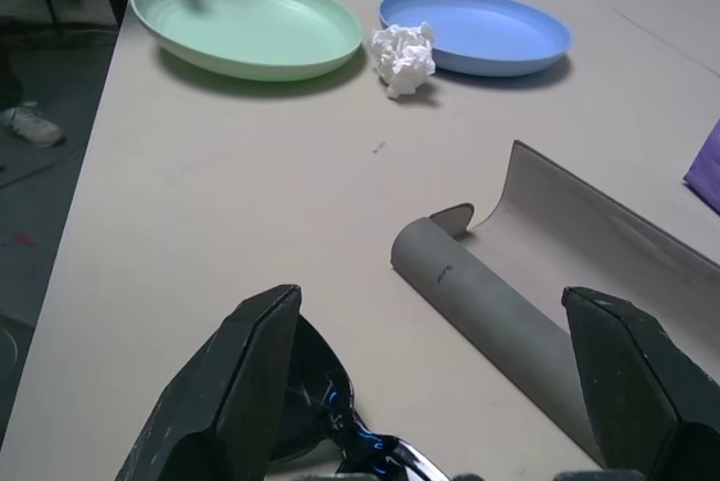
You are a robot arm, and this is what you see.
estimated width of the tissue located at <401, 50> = 2 inches
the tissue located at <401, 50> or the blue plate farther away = The blue plate
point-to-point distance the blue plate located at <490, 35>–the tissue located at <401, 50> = 7 inches
